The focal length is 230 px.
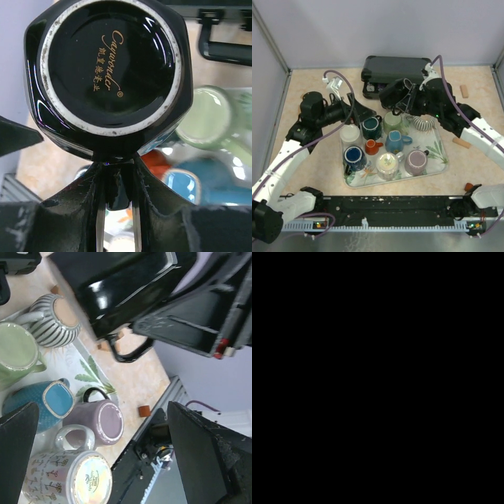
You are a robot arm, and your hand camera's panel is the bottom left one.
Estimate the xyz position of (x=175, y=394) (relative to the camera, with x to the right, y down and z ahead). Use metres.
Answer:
(0.180, 0.058, 0.853)

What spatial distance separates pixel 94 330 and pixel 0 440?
0.112 meters

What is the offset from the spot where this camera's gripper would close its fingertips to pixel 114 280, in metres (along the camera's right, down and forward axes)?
(0.008, -0.090, 0.015)

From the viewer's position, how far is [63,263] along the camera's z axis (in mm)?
157

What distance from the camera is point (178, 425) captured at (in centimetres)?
13.0

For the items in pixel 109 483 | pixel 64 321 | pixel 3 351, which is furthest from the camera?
pixel 64 321

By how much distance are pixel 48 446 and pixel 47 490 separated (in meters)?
0.102

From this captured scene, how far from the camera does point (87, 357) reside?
1.728 feet

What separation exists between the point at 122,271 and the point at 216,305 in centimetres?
10.2

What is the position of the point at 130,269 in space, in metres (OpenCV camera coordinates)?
(0.003, -0.079, 0.166)

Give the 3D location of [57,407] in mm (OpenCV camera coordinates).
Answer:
(-96, 41, 309)

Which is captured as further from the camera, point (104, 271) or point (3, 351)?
point (3, 351)

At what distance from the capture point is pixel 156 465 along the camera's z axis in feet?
2.078

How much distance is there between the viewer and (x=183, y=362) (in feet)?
2.837

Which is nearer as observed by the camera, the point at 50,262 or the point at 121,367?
the point at 50,262

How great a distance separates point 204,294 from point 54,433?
1.099 ft

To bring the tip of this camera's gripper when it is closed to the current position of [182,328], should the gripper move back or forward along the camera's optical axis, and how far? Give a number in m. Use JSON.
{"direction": "forward", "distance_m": 0.073}

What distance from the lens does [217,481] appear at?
0.089 metres

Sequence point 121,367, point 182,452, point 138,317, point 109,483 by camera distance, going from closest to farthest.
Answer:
point 182,452
point 138,317
point 109,483
point 121,367

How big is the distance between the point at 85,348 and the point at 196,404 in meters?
0.572

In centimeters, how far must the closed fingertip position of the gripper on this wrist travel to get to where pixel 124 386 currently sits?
47.9

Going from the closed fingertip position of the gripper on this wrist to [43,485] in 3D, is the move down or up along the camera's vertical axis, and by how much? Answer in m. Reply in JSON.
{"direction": "down", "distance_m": 0.131}

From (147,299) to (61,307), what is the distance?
0.274 meters

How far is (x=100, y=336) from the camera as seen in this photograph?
7.27 inches

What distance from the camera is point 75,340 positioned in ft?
1.677

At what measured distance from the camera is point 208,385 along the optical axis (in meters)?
0.865

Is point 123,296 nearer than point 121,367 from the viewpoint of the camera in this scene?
Yes
